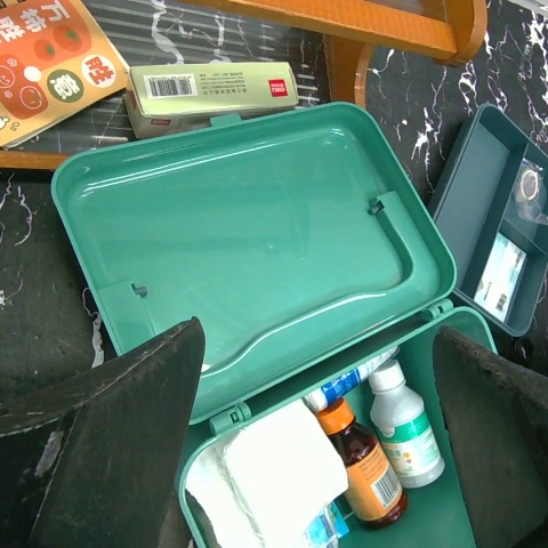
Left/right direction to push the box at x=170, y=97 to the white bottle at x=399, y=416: right.
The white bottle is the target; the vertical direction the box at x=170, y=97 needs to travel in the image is down.
